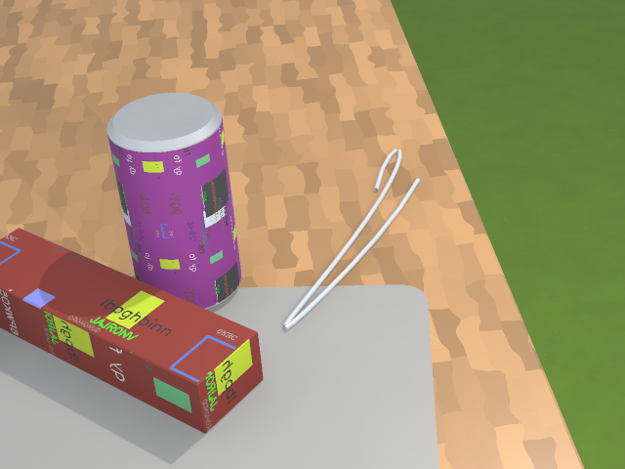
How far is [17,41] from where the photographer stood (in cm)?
100.7

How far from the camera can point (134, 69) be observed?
0.939 metres

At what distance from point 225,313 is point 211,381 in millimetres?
99

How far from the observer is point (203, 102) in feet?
2.005

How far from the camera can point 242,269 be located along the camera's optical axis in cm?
68.1

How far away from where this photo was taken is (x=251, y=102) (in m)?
0.873

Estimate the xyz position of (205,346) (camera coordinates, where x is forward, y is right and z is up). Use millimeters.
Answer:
(563, -57, -60)

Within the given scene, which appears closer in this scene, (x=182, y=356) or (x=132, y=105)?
(x=182, y=356)

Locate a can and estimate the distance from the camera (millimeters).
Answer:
[177, 195], 593 millimeters

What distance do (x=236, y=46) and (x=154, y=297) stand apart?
42.2 centimetres

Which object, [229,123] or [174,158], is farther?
[229,123]

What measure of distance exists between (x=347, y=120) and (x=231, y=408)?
33.0cm

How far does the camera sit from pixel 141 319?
0.586m

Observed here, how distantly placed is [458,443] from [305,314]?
136 mm

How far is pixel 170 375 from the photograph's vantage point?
0.550 m

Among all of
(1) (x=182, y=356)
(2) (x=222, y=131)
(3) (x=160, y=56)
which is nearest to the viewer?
(1) (x=182, y=356)

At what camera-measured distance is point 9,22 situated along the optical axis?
104.6 cm

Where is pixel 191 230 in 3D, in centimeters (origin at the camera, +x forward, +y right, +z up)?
(60.8, -7.0, 0.3)
